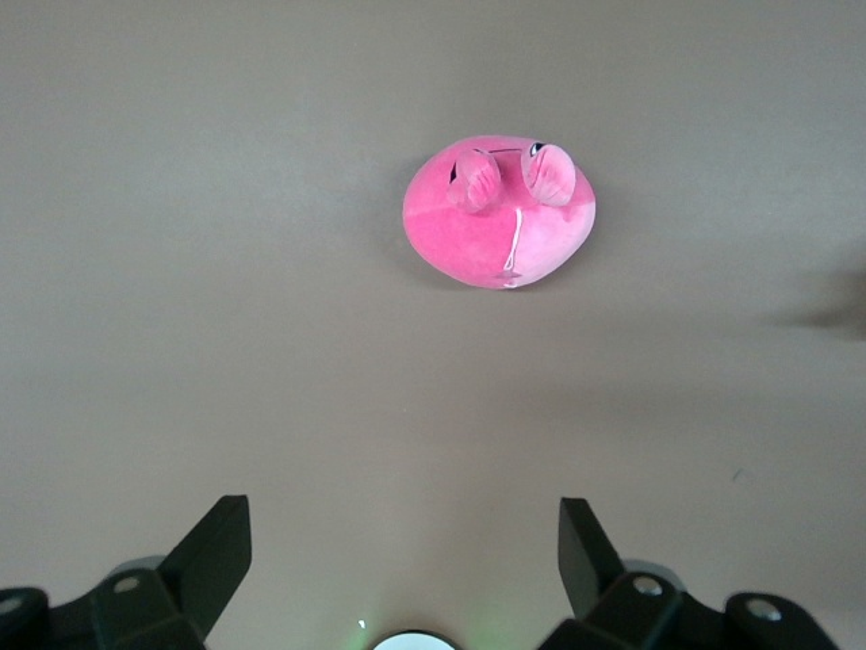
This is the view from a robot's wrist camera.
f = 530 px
the pink toy at pixel <501, 206> left-right relation to gripper: right
the pink toy at pixel <501, 206> ahead of fingertips along the gripper's pointing direction (inches): 12.0
